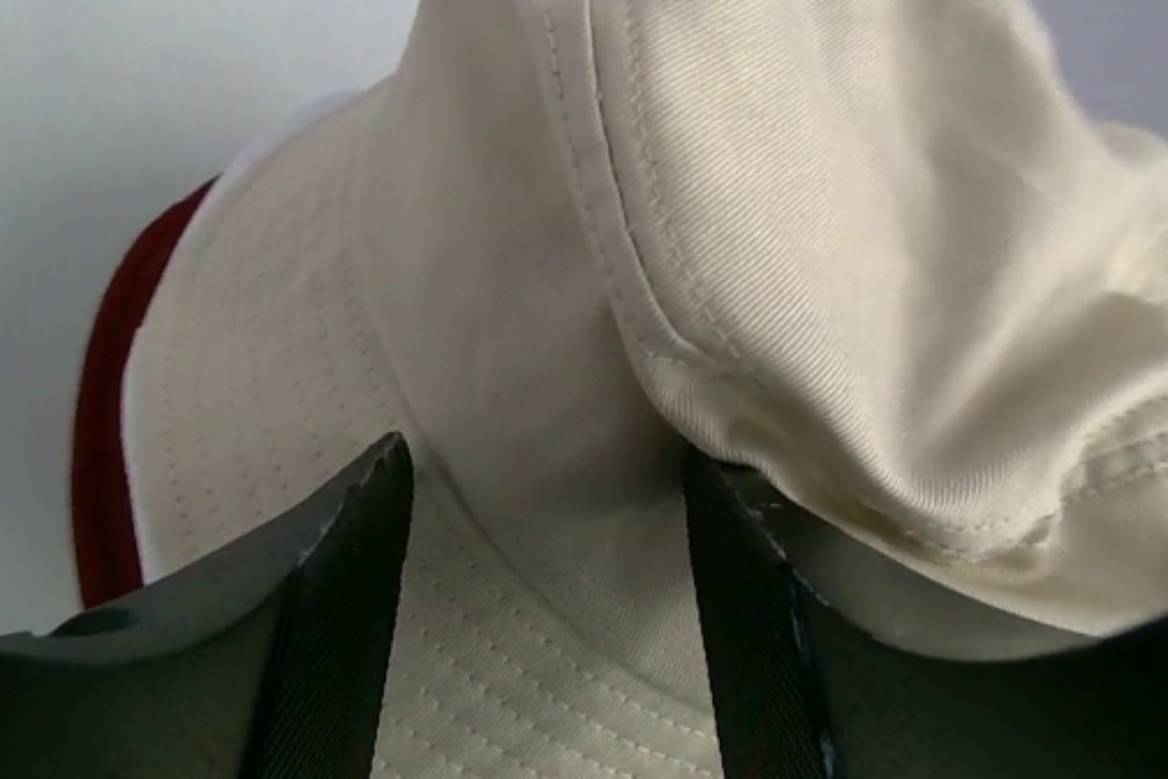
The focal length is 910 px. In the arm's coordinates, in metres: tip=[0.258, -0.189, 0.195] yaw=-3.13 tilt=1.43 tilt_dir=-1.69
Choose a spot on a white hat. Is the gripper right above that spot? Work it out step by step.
White hat: at (729, 167)
Spot straight below the gripper: (544, 454)
Error right in the picture ≈ -0.014 m (measured in the arm's xy plane; from this camera angle, the point appears right of the landing spot)
Error up in the picture ≈ 0.022 m
Picture right, in the arm's axes = (cos(yaw), sin(yaw)) = (cos(-3.13), sin(-3.13)) = (-1.000, -0.012)
Picture up, in the arm's axes = (-sin(yaw), cos(yaw)) = (0.012, -1.000)
Move = error right * picture right + error up * picture up = -0.014 * (-1.000, -0.012) + 0.022 * (0.012, -1.000) = (0.014, -0.022) m
New position = tip + move = (0.258, -0.189) + (0.014, -0.022) = (0.272, -0.211) m
Distance to move = sqrt(0.014^2 + (-0.022)^2) = 0.026 m
Lined up (within 0.02 m)? 0.026 >= 0.02, so no
